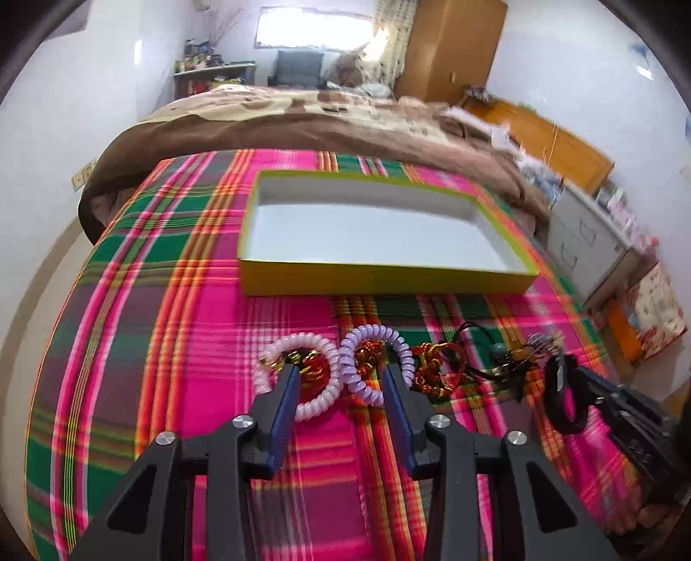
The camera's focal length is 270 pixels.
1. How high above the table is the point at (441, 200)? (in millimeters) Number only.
16
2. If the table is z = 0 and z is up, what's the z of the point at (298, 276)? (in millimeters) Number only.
21
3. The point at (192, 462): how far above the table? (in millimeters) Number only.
62
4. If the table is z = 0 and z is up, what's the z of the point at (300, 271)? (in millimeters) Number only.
26
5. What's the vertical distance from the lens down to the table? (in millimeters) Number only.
147
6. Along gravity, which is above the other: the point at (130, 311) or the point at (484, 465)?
point at (484, 465)
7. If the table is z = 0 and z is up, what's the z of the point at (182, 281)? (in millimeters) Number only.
0
